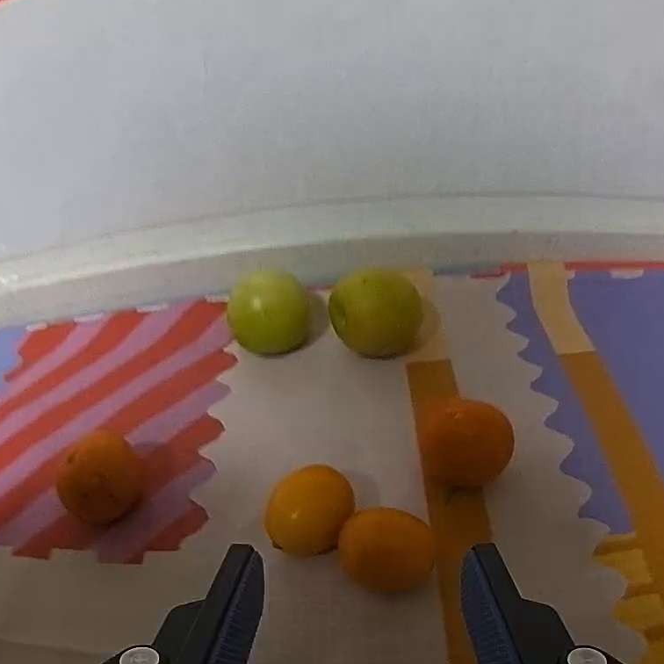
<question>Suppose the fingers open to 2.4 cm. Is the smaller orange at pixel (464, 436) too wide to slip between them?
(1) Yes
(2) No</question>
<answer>(1) Yes</answer>
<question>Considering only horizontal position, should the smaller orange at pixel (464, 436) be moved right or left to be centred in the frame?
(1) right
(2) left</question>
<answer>(2) left</answer>
